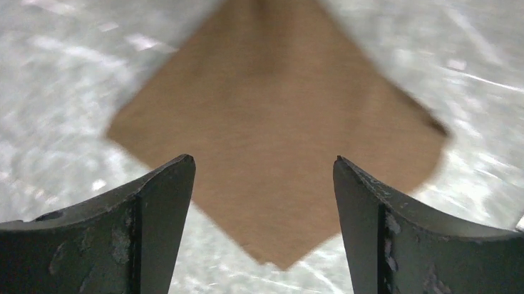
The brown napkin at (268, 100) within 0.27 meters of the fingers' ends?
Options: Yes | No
Yes
